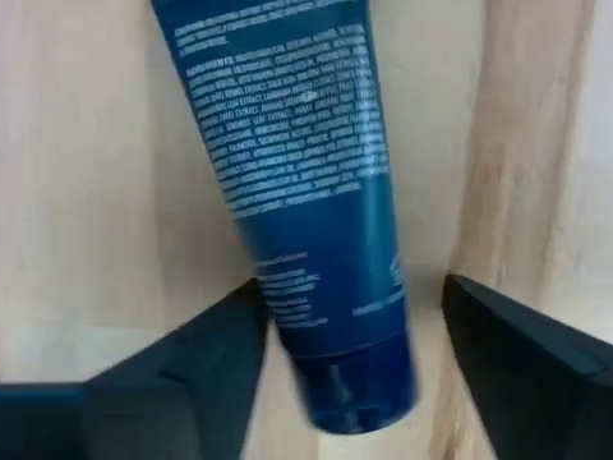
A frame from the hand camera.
Input: Does the spot at pixel (x=166, y=297) lie farther from the camera than the spot at pixel (x=290, y=302)? (yes/no)
Output: yes
Input: Checking: how far is the spot at pixel (x=166, y=297) from the spot at pixel (x=215, y=210)? Reply in plain English.
Output: 2.9 cm or so.
Input: Say how far the spot at pixel (x=201, y=203) is from the spot at pixel (x=290, y=302). Reply in plain English.
Output: Roughly 3.8 cm in a straight line.
Input: Work out how far the spot at pixel (x=482, y=122) is from the spot at pixel (x=566, y=188). Reply in plain English.
Output: Around 2.7 cm.
